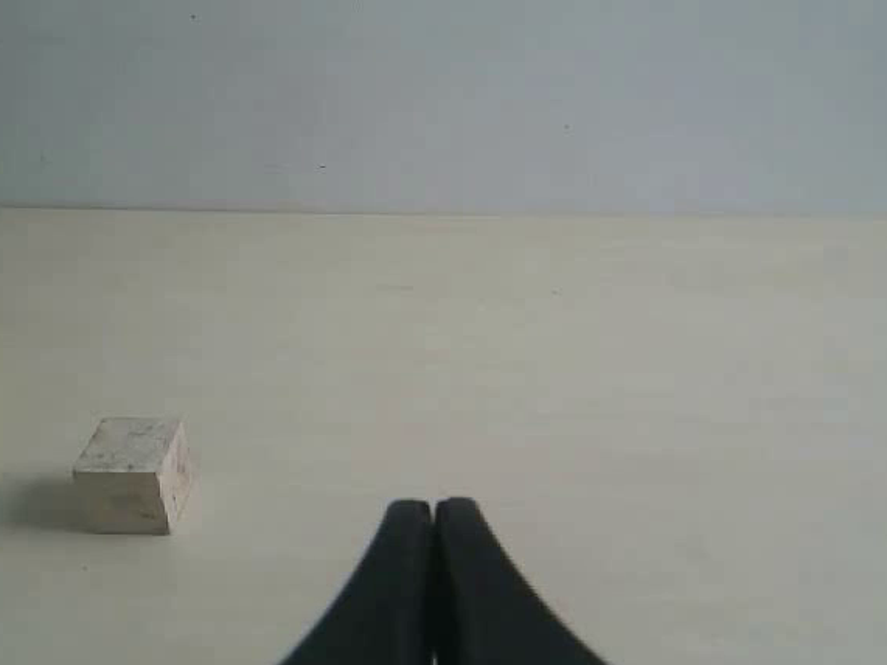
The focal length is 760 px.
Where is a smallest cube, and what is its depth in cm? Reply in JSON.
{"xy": [134, 466], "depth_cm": 34.4}
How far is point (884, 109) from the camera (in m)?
0.61
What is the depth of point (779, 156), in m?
0.64
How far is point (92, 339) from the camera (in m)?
0.51
